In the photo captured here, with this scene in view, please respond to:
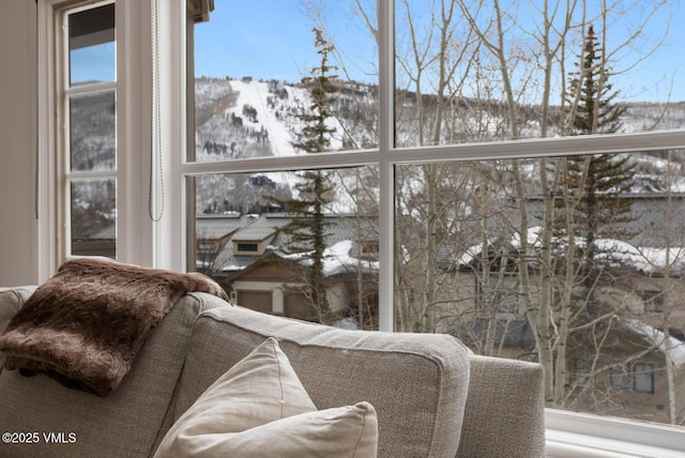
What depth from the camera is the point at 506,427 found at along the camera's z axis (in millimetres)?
1053

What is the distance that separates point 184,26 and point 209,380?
1480 mm

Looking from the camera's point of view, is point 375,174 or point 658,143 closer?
point 658,143

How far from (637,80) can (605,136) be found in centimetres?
15

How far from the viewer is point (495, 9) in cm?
156

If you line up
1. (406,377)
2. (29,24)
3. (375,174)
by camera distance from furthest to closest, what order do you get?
(29,24), (375,174), (406,377)

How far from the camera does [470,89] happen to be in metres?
1.59

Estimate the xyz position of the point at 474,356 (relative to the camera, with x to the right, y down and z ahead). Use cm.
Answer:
(27, 26, 119)

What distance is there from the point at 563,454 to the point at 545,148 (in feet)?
2.38

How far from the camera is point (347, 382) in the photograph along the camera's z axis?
1.08 m

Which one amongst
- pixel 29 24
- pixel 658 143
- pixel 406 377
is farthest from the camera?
pixel 29 24

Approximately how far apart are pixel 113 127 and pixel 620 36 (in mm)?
1861

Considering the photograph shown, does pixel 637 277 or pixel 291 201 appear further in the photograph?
pixel 291 201

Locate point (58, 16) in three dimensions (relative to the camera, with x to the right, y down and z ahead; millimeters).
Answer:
(-1219, -911, 2527)

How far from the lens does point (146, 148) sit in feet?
7.28

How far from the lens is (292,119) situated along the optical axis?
6.38 feet

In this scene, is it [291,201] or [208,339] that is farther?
[291,201]

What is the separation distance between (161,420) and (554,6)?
1.39m

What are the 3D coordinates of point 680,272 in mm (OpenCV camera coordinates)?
(756, 97, 1319)

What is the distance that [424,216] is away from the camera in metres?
1.67

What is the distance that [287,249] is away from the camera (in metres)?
1.95

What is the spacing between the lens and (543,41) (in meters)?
1.49

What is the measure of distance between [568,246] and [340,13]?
98 cm
